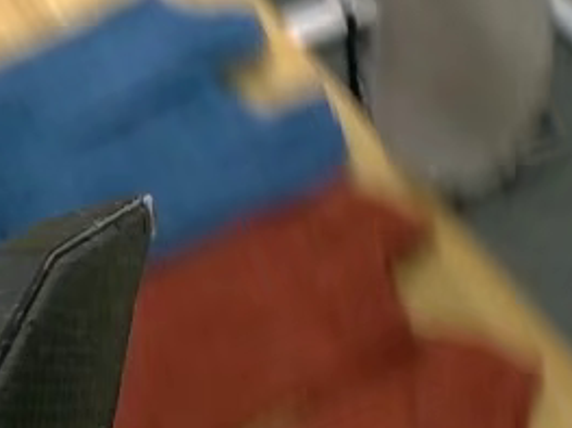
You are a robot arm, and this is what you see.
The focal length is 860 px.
### For pixel (403, 220) and pixel (44, 51), whose distance to the camera is larger?
Pixel (44, 51).

### Need the closer of pixel (94, 229) and pixel (262, 109) to the camera.
Pixel (94, 229).

### Any idea how far pixel (44, 51) is from pixel (403, 220)? I need it in inches.
8.0 in.

### Could you estimate how far pixel (503, 313) is from the camera? I need it in inches.
12.7 in.

### How far off is pixel (253, 216) from whoever took this picture? I need it in inches.
14.6 in.

### distance camera pixel (381, 274)
I need it in inches.
13.3 in.

